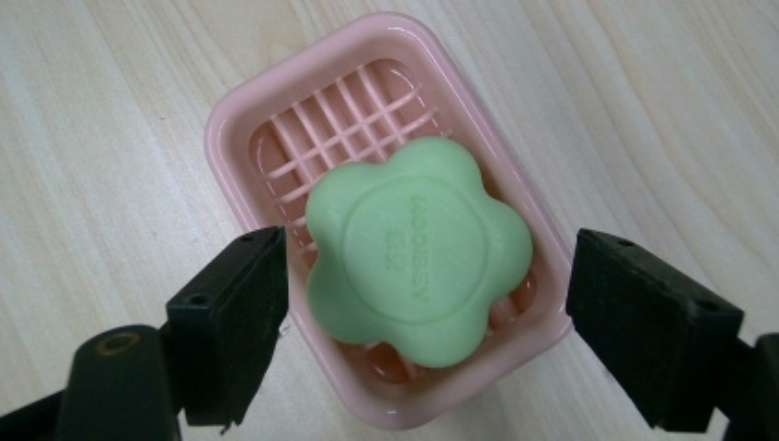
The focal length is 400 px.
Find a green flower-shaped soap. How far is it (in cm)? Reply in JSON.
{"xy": [425, 247], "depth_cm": 10.5}
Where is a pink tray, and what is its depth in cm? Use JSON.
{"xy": [368, 92], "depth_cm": 14.6}
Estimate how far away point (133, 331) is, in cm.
6.5
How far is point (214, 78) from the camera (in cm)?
16.2
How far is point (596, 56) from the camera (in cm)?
16.1
